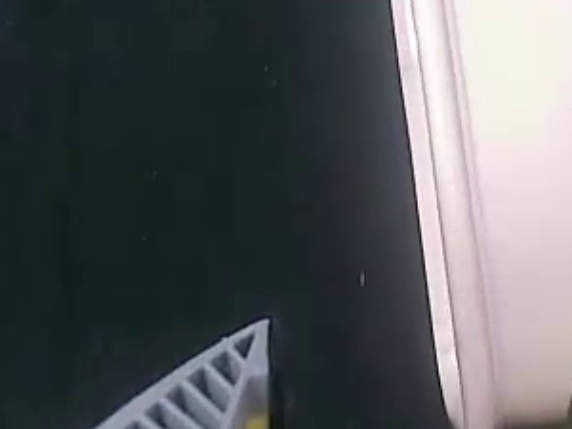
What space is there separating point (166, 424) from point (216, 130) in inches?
5.05

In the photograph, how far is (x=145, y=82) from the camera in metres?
0.235

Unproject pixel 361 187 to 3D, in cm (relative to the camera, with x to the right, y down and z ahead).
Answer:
(1.9, -0.7, 22.4)

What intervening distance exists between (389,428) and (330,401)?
16mm

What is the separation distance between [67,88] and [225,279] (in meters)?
0.066

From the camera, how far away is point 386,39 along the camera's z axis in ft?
0.754

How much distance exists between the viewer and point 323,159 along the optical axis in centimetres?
22.6

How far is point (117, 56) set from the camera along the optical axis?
0.780 feet

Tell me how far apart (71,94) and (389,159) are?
0.282ft

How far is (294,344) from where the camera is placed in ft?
0.722

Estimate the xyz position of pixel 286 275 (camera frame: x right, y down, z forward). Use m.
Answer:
(0.000, 0.016, 0.222)

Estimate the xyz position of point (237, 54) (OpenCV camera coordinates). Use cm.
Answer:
(-1.3, -4.3, 23.4)

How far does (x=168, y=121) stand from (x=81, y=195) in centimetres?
3.0

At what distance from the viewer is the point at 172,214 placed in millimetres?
228

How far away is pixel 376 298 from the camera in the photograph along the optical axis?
21.9 centimetres

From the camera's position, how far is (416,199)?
223 mm

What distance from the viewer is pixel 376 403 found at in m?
0.216
